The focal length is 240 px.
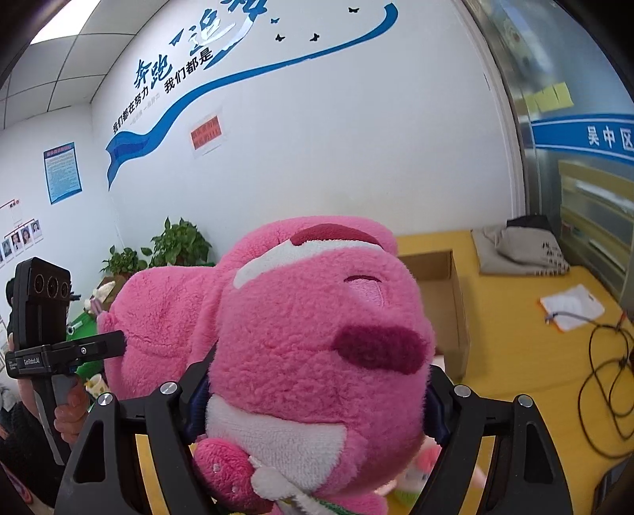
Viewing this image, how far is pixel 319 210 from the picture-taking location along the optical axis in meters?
1.075

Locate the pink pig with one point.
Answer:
(424, 468)

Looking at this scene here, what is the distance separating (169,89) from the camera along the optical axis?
3.260ft

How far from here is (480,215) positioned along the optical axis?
2.680 ft

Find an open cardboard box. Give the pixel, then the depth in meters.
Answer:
(440, 293), 0.535 meters

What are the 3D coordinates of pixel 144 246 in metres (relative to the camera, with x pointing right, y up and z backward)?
(-1.463, 0.244, -1.730)

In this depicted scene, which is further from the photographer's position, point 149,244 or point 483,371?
point 149,244

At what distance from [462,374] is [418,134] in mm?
856

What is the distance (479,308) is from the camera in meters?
0.444

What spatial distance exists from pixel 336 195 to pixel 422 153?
413 mm

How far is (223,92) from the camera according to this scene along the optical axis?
931mm

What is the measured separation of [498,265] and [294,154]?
90.2cm

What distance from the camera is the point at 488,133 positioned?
65.1 cm

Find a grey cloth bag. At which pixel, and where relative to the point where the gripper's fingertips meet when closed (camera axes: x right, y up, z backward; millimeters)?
[523, 250], offset (595, 106, -372)

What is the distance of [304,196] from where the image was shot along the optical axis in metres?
1.065

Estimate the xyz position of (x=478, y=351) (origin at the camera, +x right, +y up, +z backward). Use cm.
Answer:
(29.4, -13.7, -34.9)

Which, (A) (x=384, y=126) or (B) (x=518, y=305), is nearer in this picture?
(B) (x=518, y=305)

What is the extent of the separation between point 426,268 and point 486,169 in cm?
58.0

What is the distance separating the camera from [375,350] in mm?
72

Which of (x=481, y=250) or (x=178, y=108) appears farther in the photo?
(x=178, y=108)

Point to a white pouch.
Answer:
[571,305]
